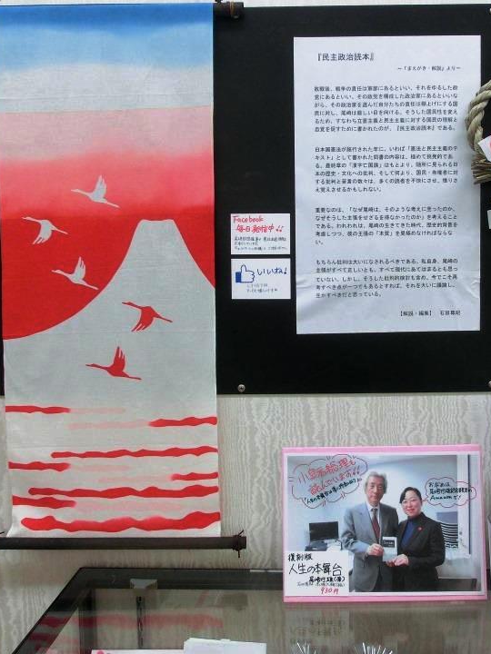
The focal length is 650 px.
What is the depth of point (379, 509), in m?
0.965
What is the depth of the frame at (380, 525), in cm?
97.0
